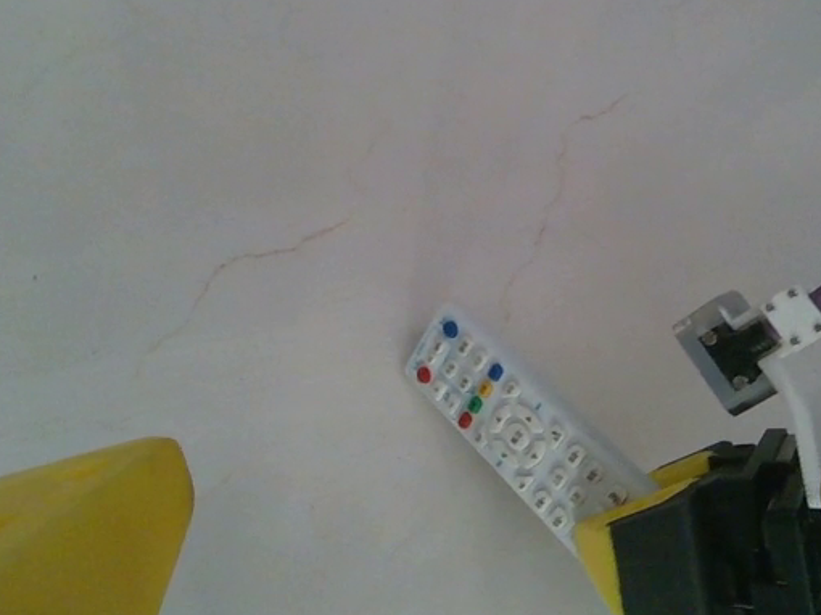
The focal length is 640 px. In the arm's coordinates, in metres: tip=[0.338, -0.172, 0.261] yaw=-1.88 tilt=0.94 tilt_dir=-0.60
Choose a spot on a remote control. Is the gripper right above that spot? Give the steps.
Remote control: at (549, 454)
Spot straight below the gripper: (326, 509)
Offset right in the image ≈ 0.095 m
Offset up in the image ≈ 0.023 m
Image right, in the arm's axes = (cos(yaw), sin(yaw)) = (cos(-1.88), sin(-1.88)) = (-0.304, -0.953)
Image up, in the arm's axes = (-sin(yaw), cos(yaw)) = (0.953, -0.304)
Move = offset right × image right + offset up × image up = 0.095 × (-0.304, -0.953) + 0.023 × (0.953, -0.304) = (-0.007, -0.098) m
Target = tip + move = (0.338, -0.172) + (-0.007, -0.098) = (0.331, -0.270) m
Distance to move = √((-0.007)² + (-0.098)²) = 0.098 m
Lined up (within 0.02 m)? 0.098 ≥ 0.02, so no
